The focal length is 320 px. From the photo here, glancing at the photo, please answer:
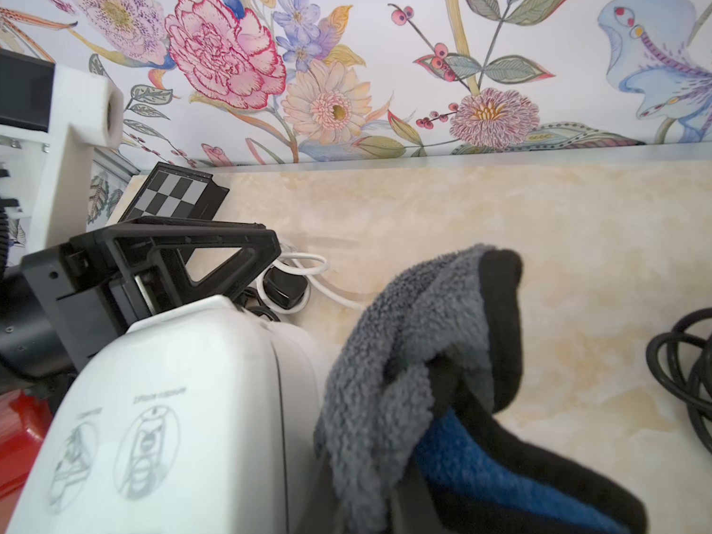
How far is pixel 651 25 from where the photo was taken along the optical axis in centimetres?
23.2

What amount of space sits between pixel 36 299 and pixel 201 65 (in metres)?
0.337

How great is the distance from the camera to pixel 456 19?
0.264m

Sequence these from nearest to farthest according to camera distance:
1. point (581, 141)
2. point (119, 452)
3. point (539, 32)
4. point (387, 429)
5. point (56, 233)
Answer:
point (387, 429) < point (119, 452) < point (56, 233) < point (539, 32) < point (581, 141)

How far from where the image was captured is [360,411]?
66 millimetres

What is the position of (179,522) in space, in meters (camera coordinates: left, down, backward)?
(0.040, 0.054, -0.074)

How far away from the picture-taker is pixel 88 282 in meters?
0.143

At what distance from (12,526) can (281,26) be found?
36.2 cm

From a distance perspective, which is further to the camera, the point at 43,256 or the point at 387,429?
the point at 43,256

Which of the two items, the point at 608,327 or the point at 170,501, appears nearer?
the point at 170,501

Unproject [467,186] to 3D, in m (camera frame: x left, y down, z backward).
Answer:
(-0.126, -0.086, -0.356)

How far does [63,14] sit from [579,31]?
1.775ft

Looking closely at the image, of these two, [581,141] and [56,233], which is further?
[581,141]

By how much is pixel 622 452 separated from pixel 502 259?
0.809 ft

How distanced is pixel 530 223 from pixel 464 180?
85 mm

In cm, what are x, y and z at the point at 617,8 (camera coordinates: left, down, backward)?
(-19.6, -18.0, -22.9)

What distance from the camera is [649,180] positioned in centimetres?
28.9

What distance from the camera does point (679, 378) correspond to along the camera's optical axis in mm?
221

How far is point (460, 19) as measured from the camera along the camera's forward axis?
0.863 feet

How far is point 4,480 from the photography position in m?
0.193

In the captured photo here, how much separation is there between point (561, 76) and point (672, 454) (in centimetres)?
29.3

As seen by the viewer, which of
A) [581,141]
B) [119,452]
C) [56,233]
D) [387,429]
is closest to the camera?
[387,429]

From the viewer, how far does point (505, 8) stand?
247 mm
